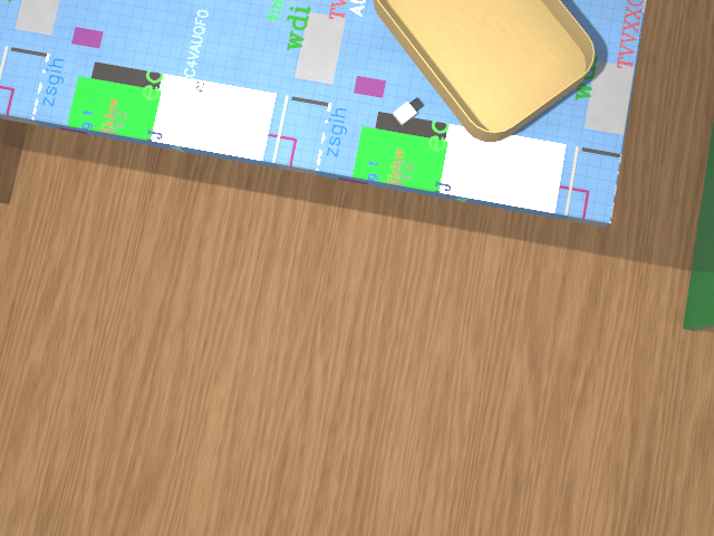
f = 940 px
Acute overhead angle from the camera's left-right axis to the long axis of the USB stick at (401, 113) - 38 degrees
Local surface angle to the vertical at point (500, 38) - 90 degrees
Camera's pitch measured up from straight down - 8 degrees
